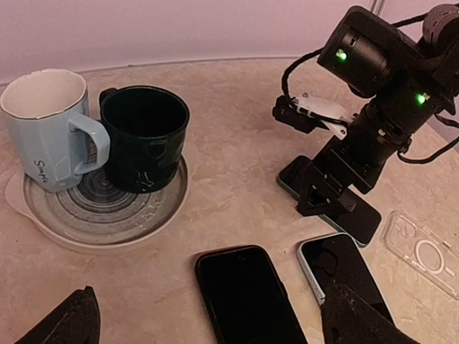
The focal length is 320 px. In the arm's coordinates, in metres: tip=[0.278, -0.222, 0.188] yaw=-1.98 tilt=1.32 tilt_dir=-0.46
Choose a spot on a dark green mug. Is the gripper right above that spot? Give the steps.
Dark green mug: pixel (143, 117)
Spot straight below the gripper: below the image
Error right in the image ≈ -0.048 m
Error up in the image ≈ 0.254 m
Image right, in the arm's axes = (cos(yaw), sin(yaw)) = (cos(-1.98), sin(-1.98)) = (-0.398, -0.917)
Image up, in the arm's axes = (-sin(yaw), cos(yaw)) = (0.917, -0.398)
Move = error right × image right + error up × image up = -0.048 × (-0.398, -0.917) + 0.254 × (0.917, -0.398) = (0.252, -0.057) m
New position = tip + move = (0.278, -0.222) + (0.252, -0.057) = (0.530, -0.279) m
Length of the move = √(0.252² + (-0.057)²) = 0.258 m
Lined up (within 0.02 m)? 0.258 ≥ 0.02, so no
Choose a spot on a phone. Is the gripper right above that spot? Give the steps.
Phone: pixel (252, 314)
Spot straight below the gripper: below the image
Error right in the image ≈ 0.073 m
Error up in the image ≈ 0.059 m
Image right, in the arm's axes = (cos(yaw), sin(yaw)) = (cos(-1.98), sin(-1.98)) = (-0.398, -0.917)
Image up, in the arm's axes = (-sin(yaw), cos(yaw)) = (0.917, -0.398)
Move = error right × image right + error up × image up = 0.073 × (-0.398, -0.917) + 0.059 × (0.917, -0.398) = (0.025, -0.090) m
New position = tip + move = (0.278, -0.222) + (0.025, -0.090) = (0.303, -0.312) m
Length of the move = √(0.025² + (-0.090)²) = 0.093 m
Lined up (within 0.02 m)? 0.093 ≥ 0.02, so no
